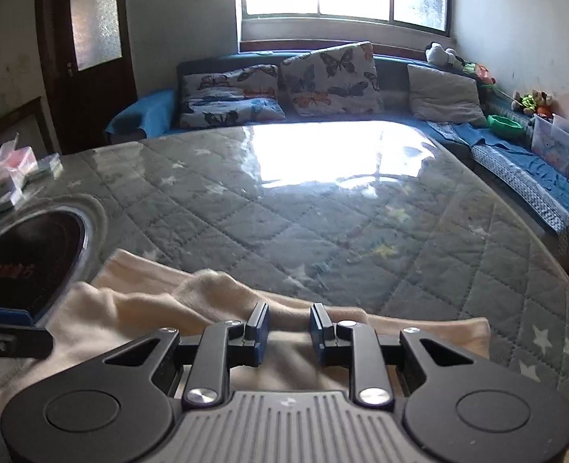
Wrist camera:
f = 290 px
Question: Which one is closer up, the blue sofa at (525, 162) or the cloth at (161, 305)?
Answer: The cloth.

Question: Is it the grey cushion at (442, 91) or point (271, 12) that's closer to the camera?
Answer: The grey cushion at (442, 91).

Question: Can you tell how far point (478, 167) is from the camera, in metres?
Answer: 1.31m.

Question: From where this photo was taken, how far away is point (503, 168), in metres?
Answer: 1.13m.

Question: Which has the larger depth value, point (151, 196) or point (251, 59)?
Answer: Point (251, 59).

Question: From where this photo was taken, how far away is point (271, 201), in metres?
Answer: 0.30m.

